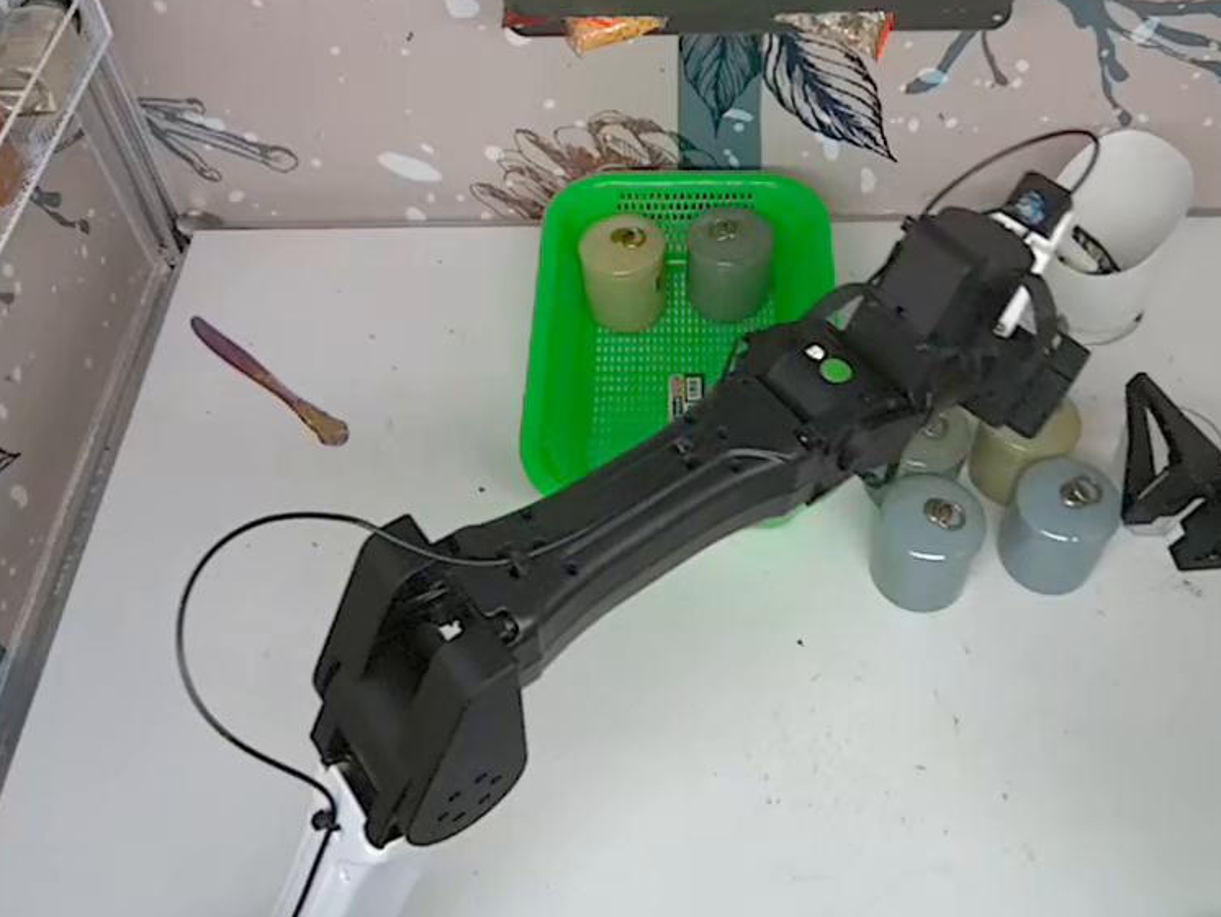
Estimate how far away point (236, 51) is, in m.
1.121
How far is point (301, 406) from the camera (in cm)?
108.8
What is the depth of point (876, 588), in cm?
96.6
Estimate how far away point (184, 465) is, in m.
1.050
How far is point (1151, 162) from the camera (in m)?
1.051
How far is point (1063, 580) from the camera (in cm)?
96.7
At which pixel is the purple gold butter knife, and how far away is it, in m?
(329, 429), 1.069 m
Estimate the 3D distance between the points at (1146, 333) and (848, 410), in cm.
65.1
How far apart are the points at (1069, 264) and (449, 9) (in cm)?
61.2
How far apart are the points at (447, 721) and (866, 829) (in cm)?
47.9
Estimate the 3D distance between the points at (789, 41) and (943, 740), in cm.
64.3
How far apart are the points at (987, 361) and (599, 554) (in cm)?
30.2
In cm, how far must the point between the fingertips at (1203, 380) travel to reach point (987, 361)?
11.9
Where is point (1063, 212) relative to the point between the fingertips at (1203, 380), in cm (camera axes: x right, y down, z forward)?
-7.0, -9.7, 2.7
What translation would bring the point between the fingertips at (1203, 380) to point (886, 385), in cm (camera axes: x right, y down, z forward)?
-19.0, -0.1, -6.4
